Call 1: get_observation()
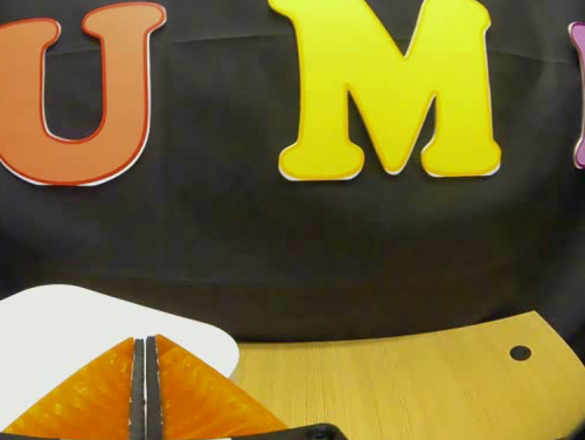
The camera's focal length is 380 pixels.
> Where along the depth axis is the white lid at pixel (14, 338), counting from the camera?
roughly 20 centimeters
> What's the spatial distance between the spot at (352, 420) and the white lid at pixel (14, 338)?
roughly 45 centimeters
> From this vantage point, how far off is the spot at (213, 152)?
roughly 45 centimeters
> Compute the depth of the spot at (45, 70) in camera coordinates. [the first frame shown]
roughly 39 centimeters
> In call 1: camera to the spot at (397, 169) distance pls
roughly 48 centimeters
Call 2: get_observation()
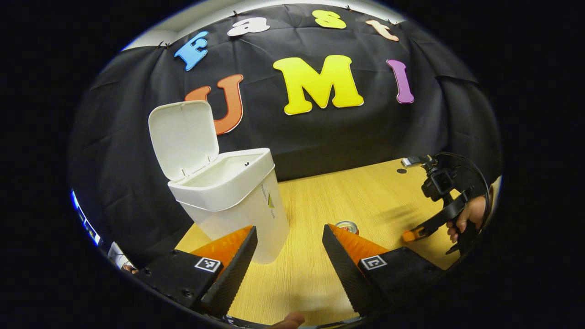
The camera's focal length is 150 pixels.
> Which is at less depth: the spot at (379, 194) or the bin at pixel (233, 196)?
the bin at pixel (233, 196)
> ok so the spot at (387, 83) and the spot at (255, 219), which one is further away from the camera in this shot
the spot at (387, 83)
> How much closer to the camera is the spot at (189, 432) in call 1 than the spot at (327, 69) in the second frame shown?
38 centimeters
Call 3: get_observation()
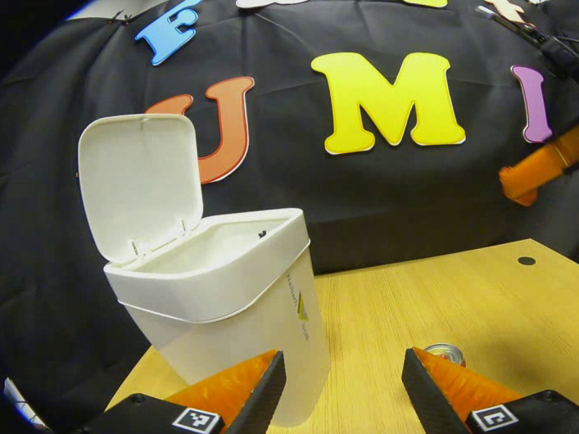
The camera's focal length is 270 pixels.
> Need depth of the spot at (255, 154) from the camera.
roughly 58 centimeters
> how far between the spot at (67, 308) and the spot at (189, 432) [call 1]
roughly 22 centimeters
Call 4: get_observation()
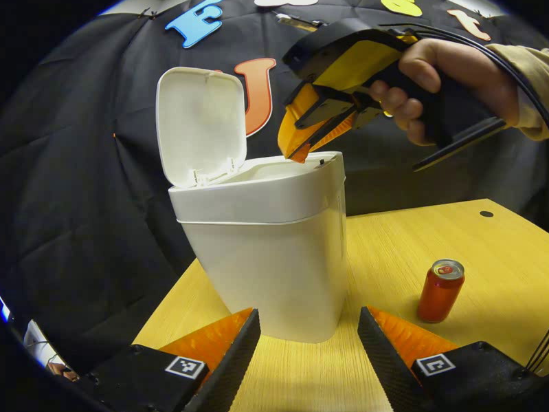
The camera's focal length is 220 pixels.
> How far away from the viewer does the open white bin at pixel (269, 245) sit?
roughly 22 centimeters
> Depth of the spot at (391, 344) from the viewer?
roughly 8 centimeters
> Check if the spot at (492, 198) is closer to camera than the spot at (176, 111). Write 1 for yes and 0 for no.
0
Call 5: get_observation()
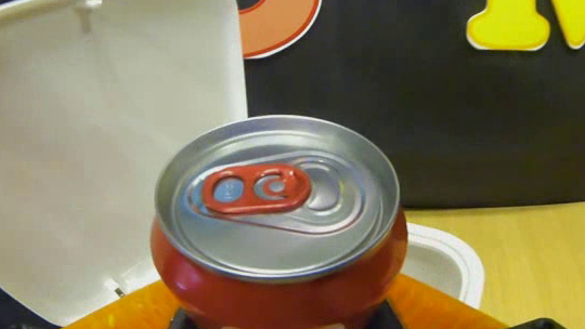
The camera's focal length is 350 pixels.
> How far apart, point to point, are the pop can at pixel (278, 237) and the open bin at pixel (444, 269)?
roughly 16 centimeters
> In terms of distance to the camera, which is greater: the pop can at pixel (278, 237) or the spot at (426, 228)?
the spot at (426, 228)
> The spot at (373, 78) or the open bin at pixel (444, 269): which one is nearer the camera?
the open bin at pixel (444, 269)
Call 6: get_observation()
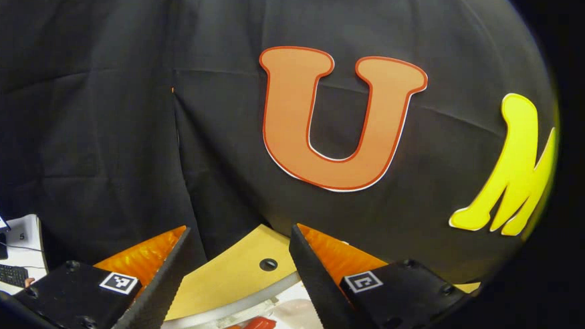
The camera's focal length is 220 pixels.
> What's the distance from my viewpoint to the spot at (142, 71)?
roughly 42 centimeters
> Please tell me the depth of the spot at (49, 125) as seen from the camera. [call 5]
roughly 12 centimeters
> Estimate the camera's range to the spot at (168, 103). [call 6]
roughly 51 centimeters
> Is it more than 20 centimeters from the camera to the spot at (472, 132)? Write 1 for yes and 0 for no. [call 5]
1
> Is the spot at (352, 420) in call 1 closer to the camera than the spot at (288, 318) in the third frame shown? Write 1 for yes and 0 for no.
0
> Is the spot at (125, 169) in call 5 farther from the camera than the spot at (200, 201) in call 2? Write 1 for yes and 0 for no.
0
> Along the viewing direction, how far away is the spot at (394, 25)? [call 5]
roughly 35 centimeters
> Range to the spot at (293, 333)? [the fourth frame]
roughly 28 centimeters
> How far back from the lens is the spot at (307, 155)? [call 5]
roughly 9 centimeters
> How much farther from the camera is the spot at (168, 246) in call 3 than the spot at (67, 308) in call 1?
9 centimeters
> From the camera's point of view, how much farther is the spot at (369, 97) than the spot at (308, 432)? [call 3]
roughly 29 centimeters
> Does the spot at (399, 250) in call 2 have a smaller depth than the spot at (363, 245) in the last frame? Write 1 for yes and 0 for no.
1
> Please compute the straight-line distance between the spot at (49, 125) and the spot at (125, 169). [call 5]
roughly 5 centimeters
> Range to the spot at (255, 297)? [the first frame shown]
roughly 54 centimeters
